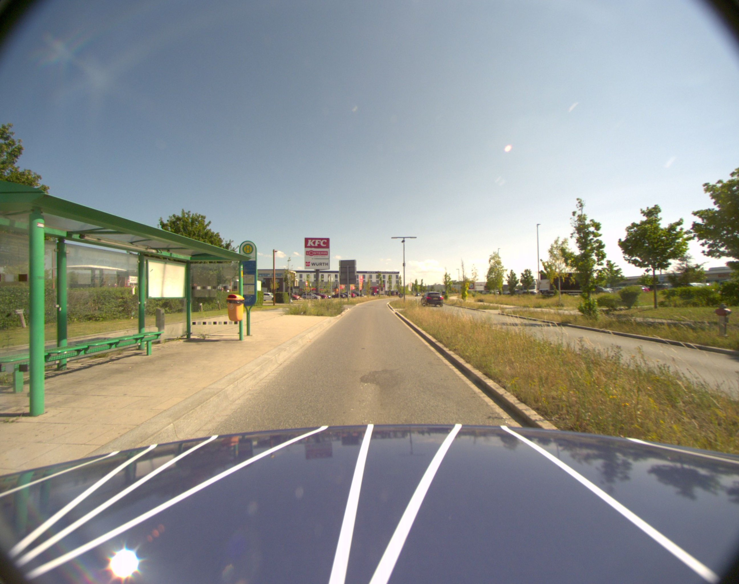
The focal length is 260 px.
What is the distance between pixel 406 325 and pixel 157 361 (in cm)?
937

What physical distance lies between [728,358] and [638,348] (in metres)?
1.57

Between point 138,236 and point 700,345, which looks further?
point 700,345

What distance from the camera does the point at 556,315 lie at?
1604 centimetres

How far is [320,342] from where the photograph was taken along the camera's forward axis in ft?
28.9

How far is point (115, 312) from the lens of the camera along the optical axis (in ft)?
38.3

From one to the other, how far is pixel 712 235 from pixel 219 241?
27.0 metres

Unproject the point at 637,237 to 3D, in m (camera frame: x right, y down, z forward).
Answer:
(16.40, -3.52, 15.94)

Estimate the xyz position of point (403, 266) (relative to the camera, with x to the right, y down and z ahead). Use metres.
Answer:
(3.33, -2.87, 26.53)

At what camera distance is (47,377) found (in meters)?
4.44

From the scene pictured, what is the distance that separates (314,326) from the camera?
11533 millimetres

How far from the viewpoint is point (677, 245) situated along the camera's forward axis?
14757 mm

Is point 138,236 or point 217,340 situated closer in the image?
point 138,236

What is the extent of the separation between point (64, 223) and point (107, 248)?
105 inches

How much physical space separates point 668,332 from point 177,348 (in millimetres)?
15650

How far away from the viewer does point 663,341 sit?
8.36m

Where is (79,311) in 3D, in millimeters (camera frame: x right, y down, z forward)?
(-11473, 649, 10206)

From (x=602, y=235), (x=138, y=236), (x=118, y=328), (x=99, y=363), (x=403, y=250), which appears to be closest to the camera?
(x=138, y=236)

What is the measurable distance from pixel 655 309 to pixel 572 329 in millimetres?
9492

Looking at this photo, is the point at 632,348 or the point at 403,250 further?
the point at 403,250

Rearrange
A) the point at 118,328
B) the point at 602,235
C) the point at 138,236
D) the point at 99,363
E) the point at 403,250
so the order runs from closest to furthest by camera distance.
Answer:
the point at 138,236 < the point at 99,363 < the point at 118,328 < the point at 602,235 < the point at 403,250

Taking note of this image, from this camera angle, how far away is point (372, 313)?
64.0 ft

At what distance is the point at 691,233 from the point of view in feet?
40.7
